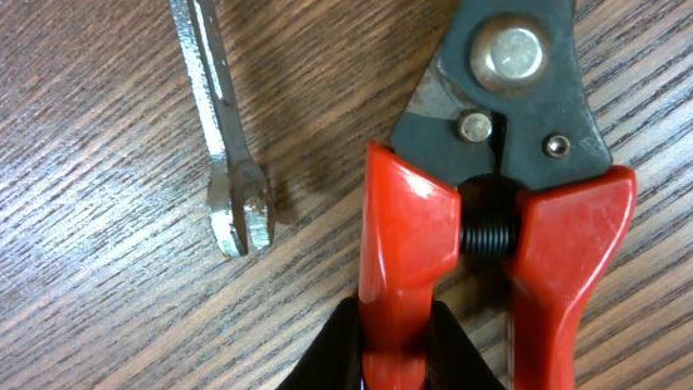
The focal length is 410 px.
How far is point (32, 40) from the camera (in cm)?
8.4
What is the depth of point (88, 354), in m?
0.10
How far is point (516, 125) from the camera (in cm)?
7.4
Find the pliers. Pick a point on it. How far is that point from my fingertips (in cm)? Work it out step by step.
Where the fingertips would meet: at (391, 318), depth ≈ 9.5 cm
Pliers: at (494, 183), depth ≈ 8.2 cm
Forward = object depth - fingertip depth = 8.2 - 9.5 = -1.3 cm
Right of the fingertips ≈ 2.1 cm
Down from the fingertips ≈ -3.2 cm
Total distance = √(forward² + right² + down²) = √((-1.3)² + 2.1² + (-3.2)²) = 4.0 cm
